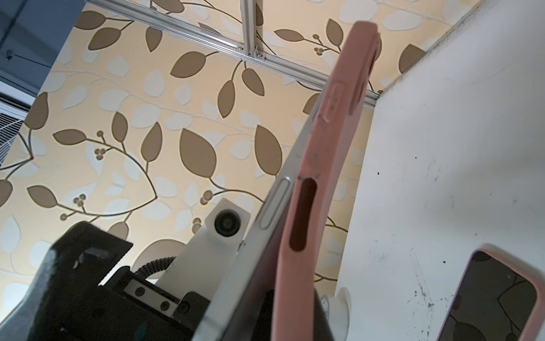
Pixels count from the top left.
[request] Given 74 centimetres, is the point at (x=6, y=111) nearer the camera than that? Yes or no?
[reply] no
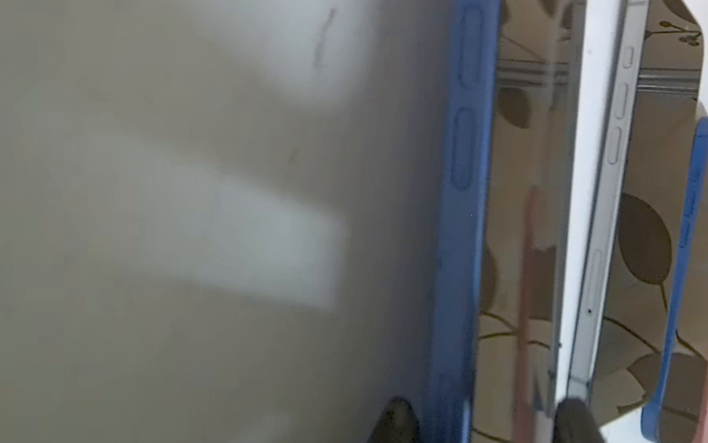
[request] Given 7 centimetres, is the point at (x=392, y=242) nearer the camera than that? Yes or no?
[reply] no
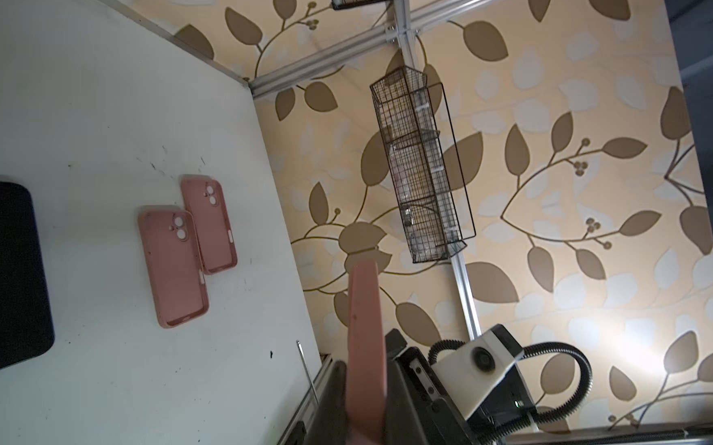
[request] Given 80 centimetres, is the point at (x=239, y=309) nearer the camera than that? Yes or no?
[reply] yes
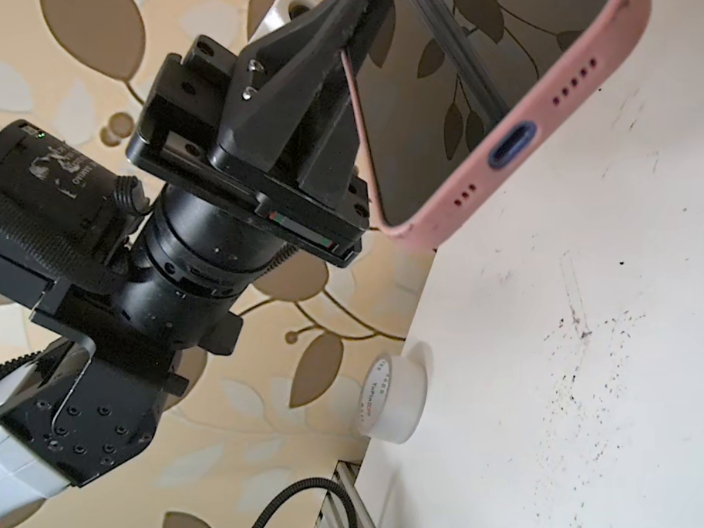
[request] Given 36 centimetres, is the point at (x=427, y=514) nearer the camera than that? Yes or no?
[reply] no
